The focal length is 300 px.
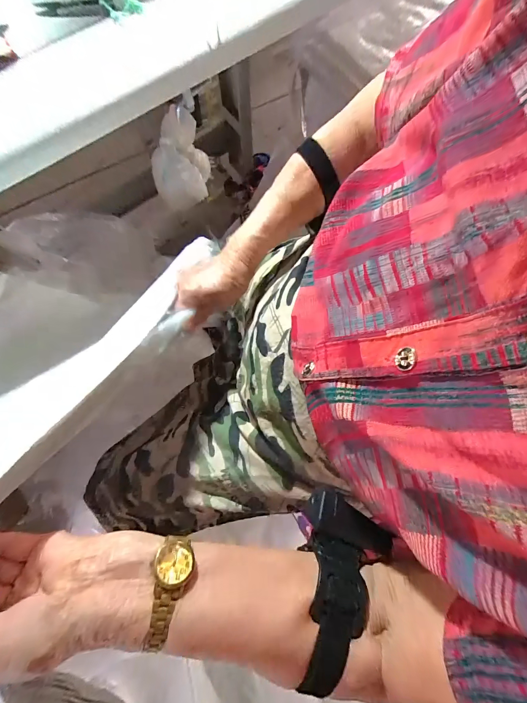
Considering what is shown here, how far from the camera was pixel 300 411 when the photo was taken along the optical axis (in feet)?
0.95

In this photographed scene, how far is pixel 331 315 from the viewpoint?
0.22m

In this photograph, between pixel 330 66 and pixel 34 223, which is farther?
pixel 34 223

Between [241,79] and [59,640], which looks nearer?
[59,640]

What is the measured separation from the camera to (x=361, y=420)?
18.9cm

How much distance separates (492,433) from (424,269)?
0.09 meters

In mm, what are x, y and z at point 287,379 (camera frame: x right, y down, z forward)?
(24, 28, 299)

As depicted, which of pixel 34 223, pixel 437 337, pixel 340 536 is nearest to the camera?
pixel 437 337

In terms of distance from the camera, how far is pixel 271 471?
356 millimetres

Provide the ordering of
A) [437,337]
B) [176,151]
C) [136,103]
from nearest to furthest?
1. [437,337]
2. [136,103]
3. [176,151]

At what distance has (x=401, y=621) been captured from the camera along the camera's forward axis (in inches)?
7.62

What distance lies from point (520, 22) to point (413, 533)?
0.26 meters

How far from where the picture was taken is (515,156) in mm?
138

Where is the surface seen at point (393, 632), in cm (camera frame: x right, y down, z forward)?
(8.4, 18.2, 19.3)

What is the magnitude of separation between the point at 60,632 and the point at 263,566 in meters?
0.12

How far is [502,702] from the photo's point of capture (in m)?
0.13

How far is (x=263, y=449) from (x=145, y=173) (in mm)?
817

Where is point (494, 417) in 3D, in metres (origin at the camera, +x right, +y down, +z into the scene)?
(0.110, 0.032, 0.142)

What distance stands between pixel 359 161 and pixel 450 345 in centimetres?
25.7

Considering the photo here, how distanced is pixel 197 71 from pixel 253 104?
758 millimetres

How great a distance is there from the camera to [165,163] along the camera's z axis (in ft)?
1.67

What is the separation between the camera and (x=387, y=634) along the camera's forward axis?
19.6 centimetres

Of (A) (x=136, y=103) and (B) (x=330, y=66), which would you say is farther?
(B) (x=330, y=66)
